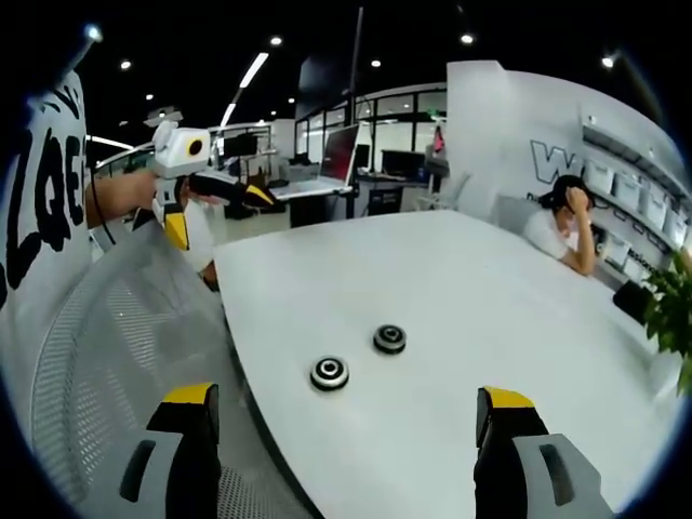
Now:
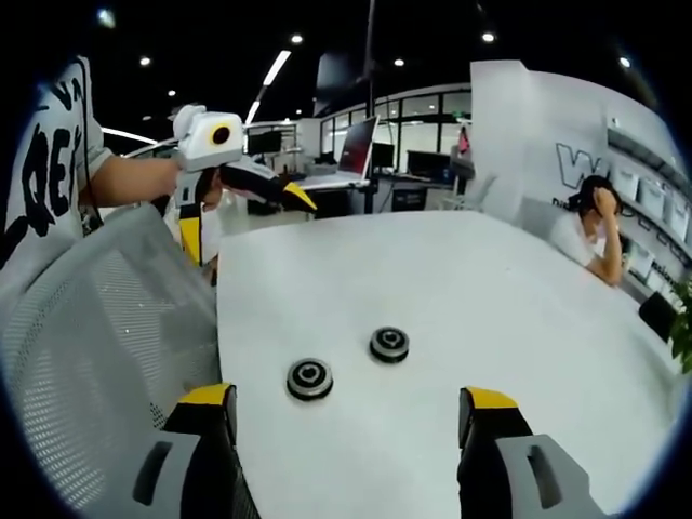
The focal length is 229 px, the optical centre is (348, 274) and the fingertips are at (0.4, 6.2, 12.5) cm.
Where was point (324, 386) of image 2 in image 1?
[342, 379]
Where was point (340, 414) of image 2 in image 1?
[358, 404]
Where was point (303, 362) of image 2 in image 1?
[323, 359]
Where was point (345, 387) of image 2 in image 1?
[359, 379]
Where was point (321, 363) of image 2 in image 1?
[338, 359]
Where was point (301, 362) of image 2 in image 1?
[321, 359]
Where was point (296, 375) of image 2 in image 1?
[319, 370]
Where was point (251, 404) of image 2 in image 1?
[280, 397]
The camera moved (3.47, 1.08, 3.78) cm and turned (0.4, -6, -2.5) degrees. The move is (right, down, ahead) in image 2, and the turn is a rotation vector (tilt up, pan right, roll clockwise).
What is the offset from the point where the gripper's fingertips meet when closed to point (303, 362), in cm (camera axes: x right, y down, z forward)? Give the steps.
Same point in image 1: (323, 359)
Lens distortion: small
Without the rotation = (323, 359) rotated by (-0.4, 6, 2.5) degrees = (343, 360)
Parallax in x = 343 − 303 = 40 px
Pixels from centre = 343 − 348 = -5 px
Depth = (focal length × move right − pixels from centre × move ahead) ÷ parallax = (229 × 3.47 − (-5) × 3.78) ÷ 40 = (794.63 − (-18.9)) ÷ 40 = 813.53 ÷ 40 = 20.3 cm
Right of the camera ≈ -4.3 cm
Down from the camera ≈ 8.4 cm
Offset = (right, down, depth) − fingertips = (-4.3, 8.4, 20.3) − (0.4, 6.2, 12.5) = (-4.7, 2.2, 7.8) cm
Between the fingers? no
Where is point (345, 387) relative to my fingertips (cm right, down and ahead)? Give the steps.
Same point in image 1: (359, 379)
Lens distortion: small
Without the rotation = (359, 379) rotated by (-0.4, 6, 2.5) degrees = (379, 383)
Parallax in x = 379 − 345 = 34 px
Pixels from centre = 379 − 348 = 31 px
Depth = (focal length × move right − pixels from centre × move ahead) ÷ parallax = (229 × 3.47 − 31 × 3.78) ÷ 34 = (794.63 − 117.18) ÷ 34 = 677.45 ÷ 34 = 19.9 cm
Right of the camera ≈ -0.3 cm
Down from the camera ≈ 10.7 cm
Offset = (right, down, depth) − fingertips = (-0.3, 10.7, 19.9) − (0.4, 6.2, 12.5) = (-0.7, 4.5, 7.4) cm
Between the fingers? no
